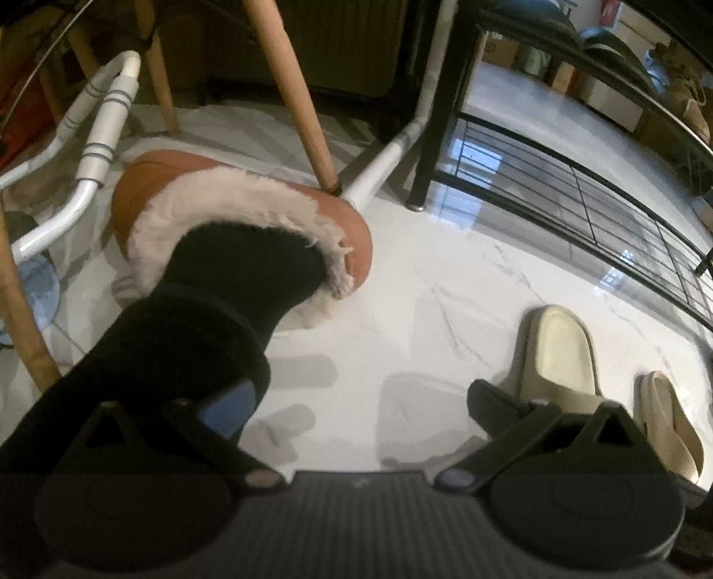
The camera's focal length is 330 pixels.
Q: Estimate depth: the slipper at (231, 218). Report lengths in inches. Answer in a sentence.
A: Looking through the camera, the slipper at (231, 218) is about 8.1 in away.
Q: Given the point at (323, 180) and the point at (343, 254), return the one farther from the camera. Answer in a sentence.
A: Of the point at (323, 180) and the point at (343, 254), the more remote from the camera is the point at (323, 180).
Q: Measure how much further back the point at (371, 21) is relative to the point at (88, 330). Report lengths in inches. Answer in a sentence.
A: Depth-wise, the point at (371, 21) exceeds the point at (88, 330) by 4.4 in.
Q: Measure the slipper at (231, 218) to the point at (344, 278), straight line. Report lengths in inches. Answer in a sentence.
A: The distance separating the slipper at (231, 218) and the point at (344, 278) is roughly 3.9 in.
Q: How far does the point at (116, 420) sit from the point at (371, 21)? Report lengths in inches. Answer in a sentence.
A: The point at (371, 21) and the point at (116, 420) sit about 20.8 in from each other.
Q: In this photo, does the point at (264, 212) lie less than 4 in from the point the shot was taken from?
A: no
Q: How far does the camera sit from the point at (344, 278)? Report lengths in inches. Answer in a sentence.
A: The camera is separated from the point at (344, 278) by 10.2 in.
